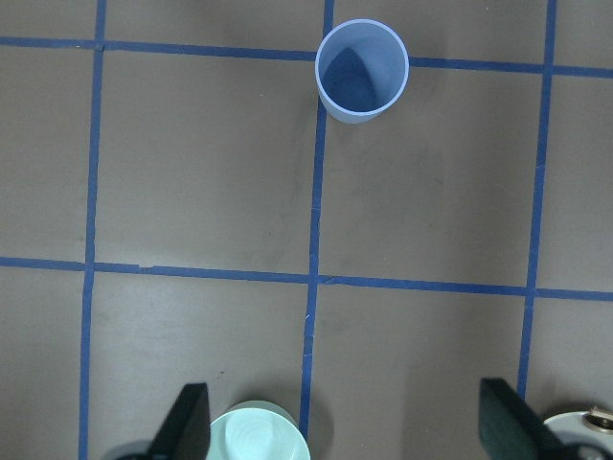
The spot at column 288, row 98 is how far from the camera?
Answer: 47.2 cm
What distance separates the spot at column 464, row 90 from the camera?
Answer: 46.9 cm
Camera distance of the spot at column 577, row 432?
Answer: 48.1 cm
Along the viewing direction, how far away is the spot at column 454, row 384?
Answer: 48.6 cm
please estimate depth for the spot at column 351, row 244
Answer: 48.0 cm
Distance between the spot at column 577, row 432 and the spot at column 299, row 399 please
Answer: 30.7 cm
